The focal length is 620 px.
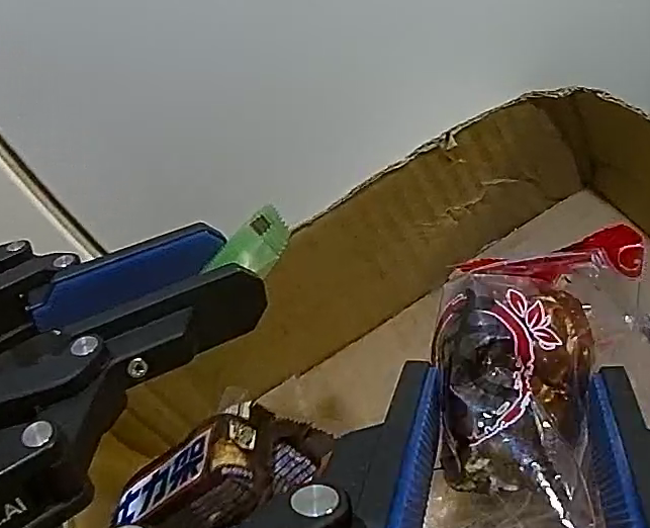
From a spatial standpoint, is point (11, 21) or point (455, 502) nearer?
point (455, 502)

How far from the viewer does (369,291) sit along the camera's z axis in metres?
0.263

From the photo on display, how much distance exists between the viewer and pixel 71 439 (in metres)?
0.114

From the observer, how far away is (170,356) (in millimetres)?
141

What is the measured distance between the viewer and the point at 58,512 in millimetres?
108

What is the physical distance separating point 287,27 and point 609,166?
0.151 metres

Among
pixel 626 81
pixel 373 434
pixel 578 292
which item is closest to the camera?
pixel 373 434

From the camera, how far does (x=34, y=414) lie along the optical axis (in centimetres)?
12.1

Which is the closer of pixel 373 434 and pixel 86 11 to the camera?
pixel 373 434

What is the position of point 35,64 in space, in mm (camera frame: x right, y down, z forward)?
(-117, -72, 216)

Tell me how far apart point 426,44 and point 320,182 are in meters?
0.086

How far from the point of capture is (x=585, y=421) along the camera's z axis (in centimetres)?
10.5

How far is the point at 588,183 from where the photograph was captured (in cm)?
25.7

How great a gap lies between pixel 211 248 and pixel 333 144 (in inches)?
5.47

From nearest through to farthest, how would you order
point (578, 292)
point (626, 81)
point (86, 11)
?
point (578, 292), point (86, 11), point (626, 81)

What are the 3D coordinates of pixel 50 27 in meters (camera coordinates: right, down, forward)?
(-0.111, -0.085, 0.211)

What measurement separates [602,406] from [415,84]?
0.237 metres

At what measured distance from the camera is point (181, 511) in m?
0.173

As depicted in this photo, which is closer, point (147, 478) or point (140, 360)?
point (140, 360)

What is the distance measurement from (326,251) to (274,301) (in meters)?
0.030

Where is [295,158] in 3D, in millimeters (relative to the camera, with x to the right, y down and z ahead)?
(-15, -49, 294)

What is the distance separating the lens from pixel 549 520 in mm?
106

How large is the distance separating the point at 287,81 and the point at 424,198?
83 millimetres
